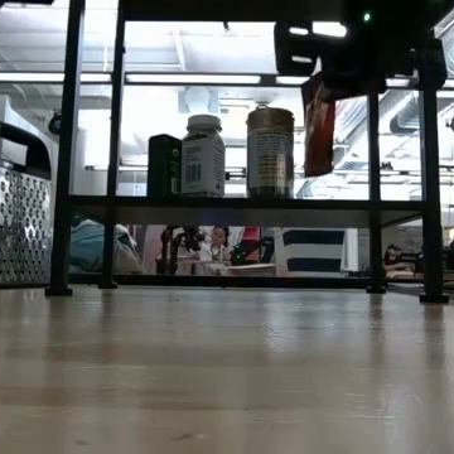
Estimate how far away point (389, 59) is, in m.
0.37
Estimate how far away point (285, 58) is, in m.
0.37
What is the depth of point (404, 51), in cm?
36.1
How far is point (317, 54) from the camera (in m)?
0.38
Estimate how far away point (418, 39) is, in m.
0.35
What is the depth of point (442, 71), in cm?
40.8
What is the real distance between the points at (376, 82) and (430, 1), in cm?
12.1
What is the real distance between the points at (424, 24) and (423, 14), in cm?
1.2
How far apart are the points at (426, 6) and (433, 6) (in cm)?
0.4
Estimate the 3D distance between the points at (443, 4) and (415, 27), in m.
0.03
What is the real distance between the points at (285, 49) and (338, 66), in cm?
6.0
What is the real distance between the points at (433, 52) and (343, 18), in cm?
10.1
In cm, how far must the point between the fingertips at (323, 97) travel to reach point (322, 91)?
1.4
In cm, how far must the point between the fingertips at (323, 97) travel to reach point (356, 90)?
6.1
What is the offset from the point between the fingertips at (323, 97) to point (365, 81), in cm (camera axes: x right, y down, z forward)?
2.7, 0.4, -6.6
